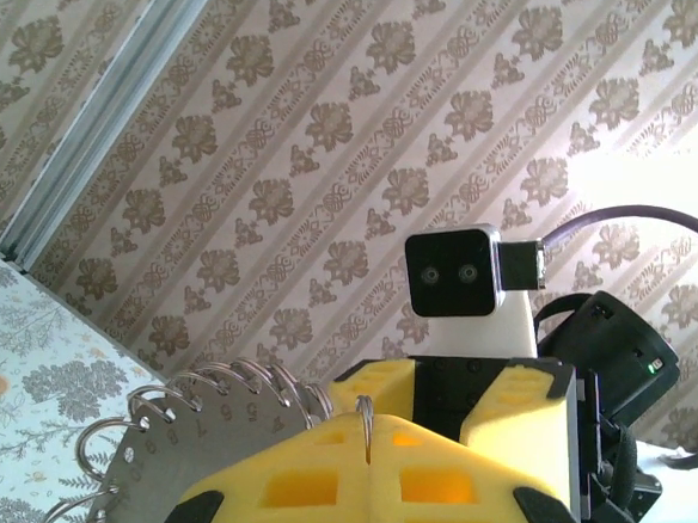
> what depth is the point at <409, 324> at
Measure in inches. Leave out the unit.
27.5
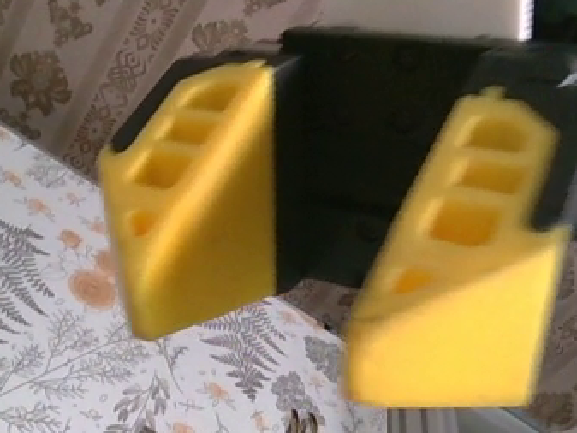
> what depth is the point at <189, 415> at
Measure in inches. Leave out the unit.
19.8
